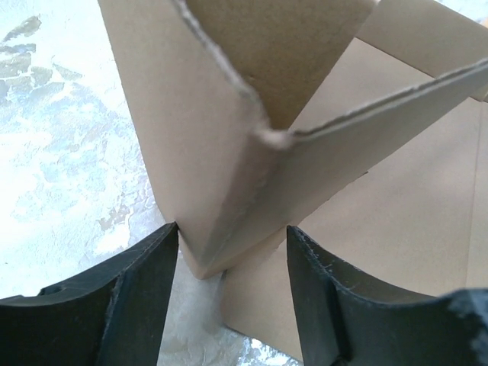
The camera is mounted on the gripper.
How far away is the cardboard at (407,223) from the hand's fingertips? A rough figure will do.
About 171mm.
